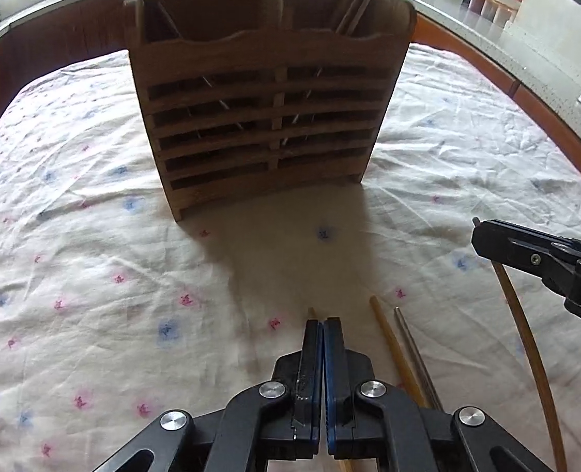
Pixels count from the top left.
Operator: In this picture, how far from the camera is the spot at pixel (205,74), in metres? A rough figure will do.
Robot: 0.13
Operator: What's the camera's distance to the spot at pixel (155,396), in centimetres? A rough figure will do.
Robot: 14
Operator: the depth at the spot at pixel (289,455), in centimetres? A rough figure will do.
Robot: 7
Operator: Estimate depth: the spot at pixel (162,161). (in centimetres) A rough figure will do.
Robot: 16
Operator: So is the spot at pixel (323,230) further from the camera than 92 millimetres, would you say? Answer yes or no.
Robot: Yes
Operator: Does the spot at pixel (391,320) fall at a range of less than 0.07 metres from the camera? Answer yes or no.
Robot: No
